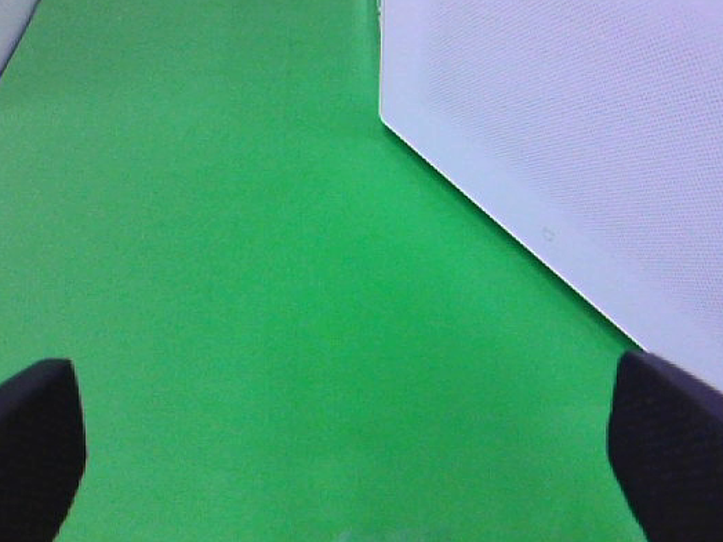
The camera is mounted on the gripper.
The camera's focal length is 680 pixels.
<question>Depth to the open microwave door located at <600, 108>, please. Roughly is fine.</question>
<answer>14 inches</answer>
<question>Which is nearer in depth, point <385, 448> or point <433, 90>?</question>
<answer>point <385, 448></answer>
<question>Point <359, 232> and point <166, 483>: which one is nearer to the camera?</question>
<answer>point <166, 483></answer>
<question>Can you tell me which is farther away, point <456, 505> or point <347, 342>?</question>
<answer>point <347, 342></answer>
<question>Distance, the open microwave door located at <600, 108> to point <433, 90>? Roughly is fine.</question>
<answer>6 inches</answer>
<question>What is the distance between the camera and point <391, 499>? Roughly is fine.</question>
<answer>15 inches</answer>
<question>From point <385, 448>, how far is point <456, 505>? Roughly is fine.</question>
<answer>2 inches</answer>
